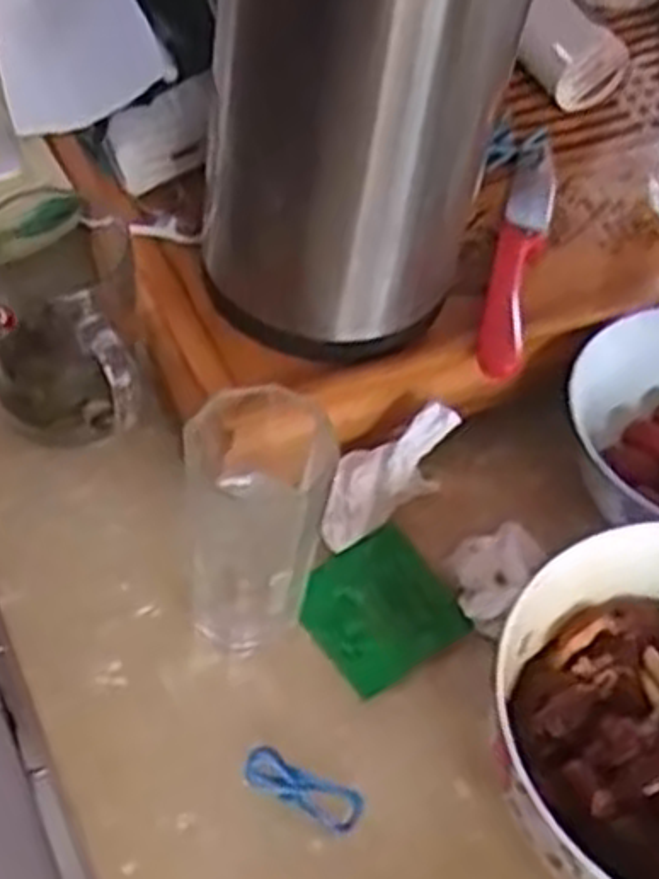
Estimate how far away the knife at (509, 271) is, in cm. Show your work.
Edges: (544, 132), (493, 379)
Real span across the line of sight ≈ 13.2 cm
Apparent span = √((544 − 493)² + (379 − 132)²) = 252 px
Focal length ≈ 1170 px
Distance = focal length × real span / apparent span = 1170 × 13.2 / 252 = 61.3 cm
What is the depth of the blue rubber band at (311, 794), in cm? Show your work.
Edges: (245, 761), (359, 819)
Real span across the line of sight ≈ 5.5 cm
Apparent span = √((359 − 245)² + (819 − 761)²) = 128 px
Distance = focal length × real span / apparent span = 1170 × 5.5 / 128 = 50.3 cm
